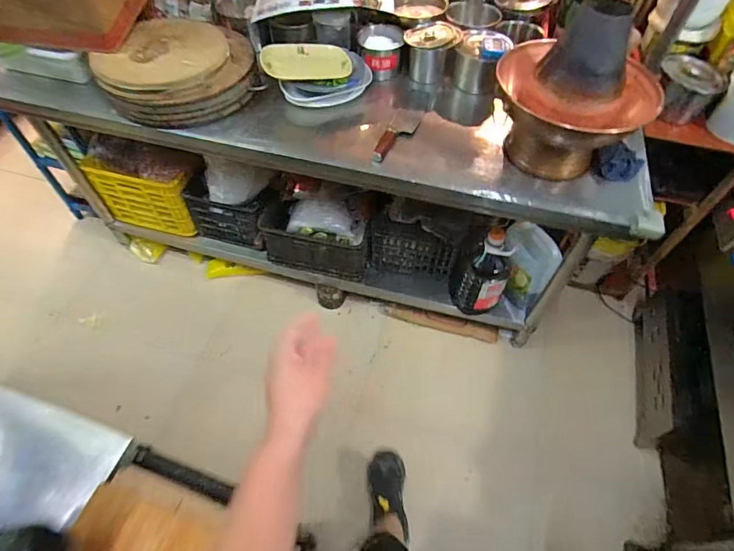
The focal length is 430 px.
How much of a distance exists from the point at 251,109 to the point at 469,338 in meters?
0.999

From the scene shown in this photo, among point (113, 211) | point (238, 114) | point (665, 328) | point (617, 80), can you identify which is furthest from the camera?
point (113, 211)

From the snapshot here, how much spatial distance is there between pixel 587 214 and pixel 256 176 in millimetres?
980

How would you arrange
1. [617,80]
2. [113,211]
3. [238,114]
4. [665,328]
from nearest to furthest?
[617,80] → [238,114] → [665,328] → [113,211]

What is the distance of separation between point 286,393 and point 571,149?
0.801 m

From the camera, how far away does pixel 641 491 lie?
1307mm

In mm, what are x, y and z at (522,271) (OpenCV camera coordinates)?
(468, -11, 1301)

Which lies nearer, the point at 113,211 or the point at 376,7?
the point at 376,7

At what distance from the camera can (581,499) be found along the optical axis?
1.314m

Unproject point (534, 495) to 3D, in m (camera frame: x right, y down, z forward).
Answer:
(0.510, 0.670, 1.314)

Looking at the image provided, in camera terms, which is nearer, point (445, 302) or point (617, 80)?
point (617, 80)

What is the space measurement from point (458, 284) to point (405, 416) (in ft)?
1.618

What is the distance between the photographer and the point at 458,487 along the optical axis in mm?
1334

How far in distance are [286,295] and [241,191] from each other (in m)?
0.419

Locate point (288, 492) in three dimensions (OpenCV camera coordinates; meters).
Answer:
(-0.074, 0.205, 0.408)

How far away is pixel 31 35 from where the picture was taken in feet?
3.337

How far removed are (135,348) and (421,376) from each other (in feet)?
3.597

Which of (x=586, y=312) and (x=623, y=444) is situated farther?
(x=586, y=312)

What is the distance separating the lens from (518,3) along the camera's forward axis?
120.6 cm

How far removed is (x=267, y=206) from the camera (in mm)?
1460

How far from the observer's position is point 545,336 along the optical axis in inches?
61.05

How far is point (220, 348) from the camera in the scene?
1.590 m

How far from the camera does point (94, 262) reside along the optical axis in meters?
1.854
